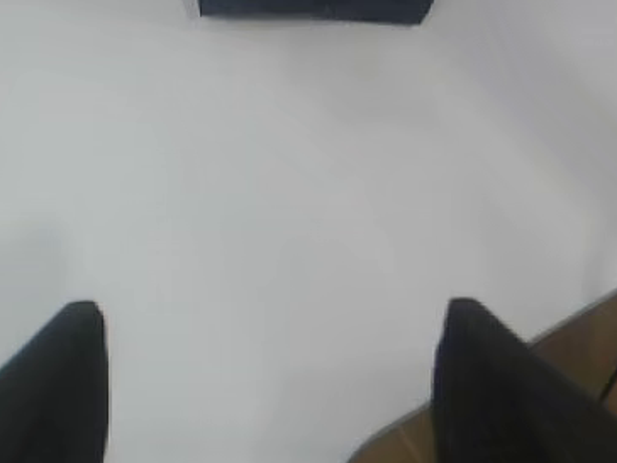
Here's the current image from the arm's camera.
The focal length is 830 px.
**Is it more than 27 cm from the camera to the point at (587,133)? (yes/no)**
yes

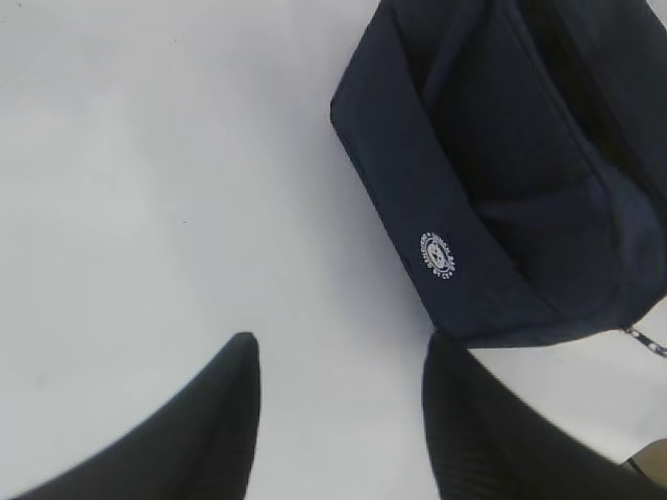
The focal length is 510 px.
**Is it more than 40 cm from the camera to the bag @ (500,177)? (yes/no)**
no

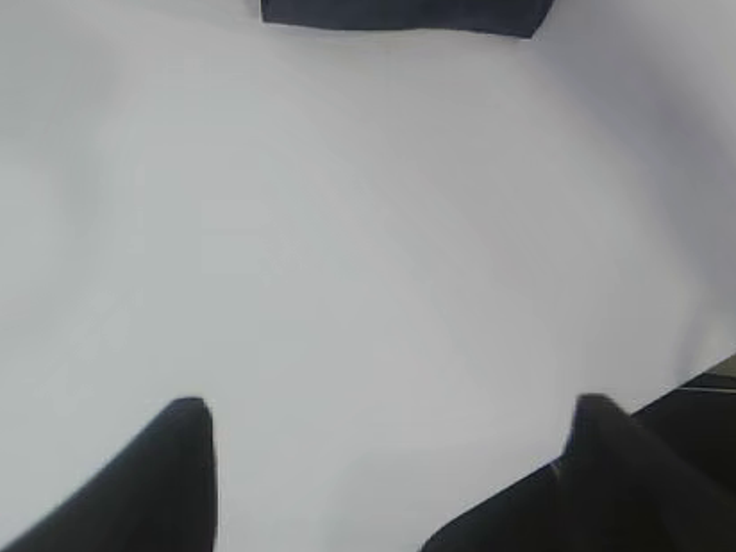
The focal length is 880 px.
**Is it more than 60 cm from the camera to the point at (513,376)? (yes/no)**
no

